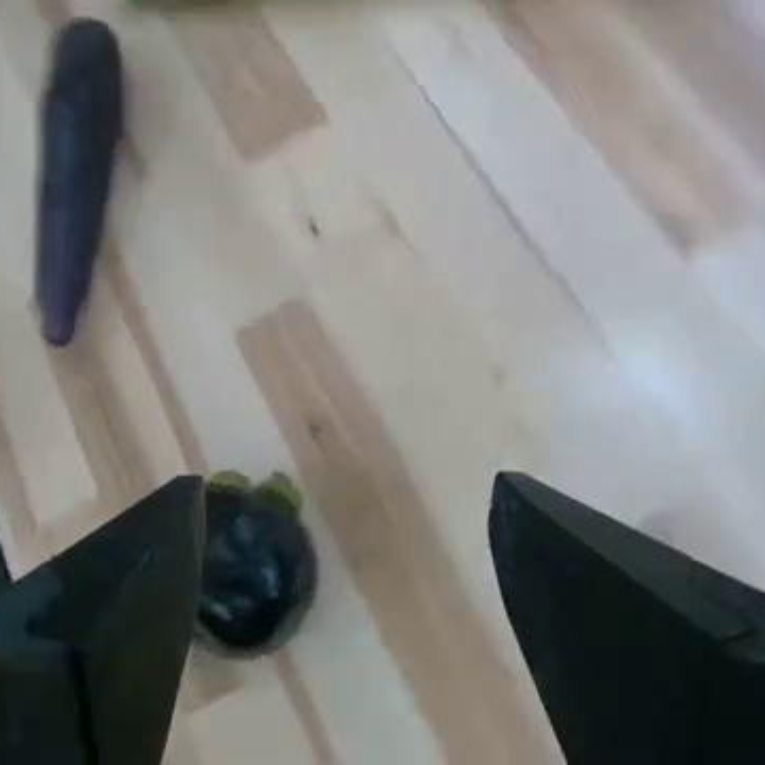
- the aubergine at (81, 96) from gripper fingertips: 296 mm
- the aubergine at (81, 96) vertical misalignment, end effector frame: 69 mm up
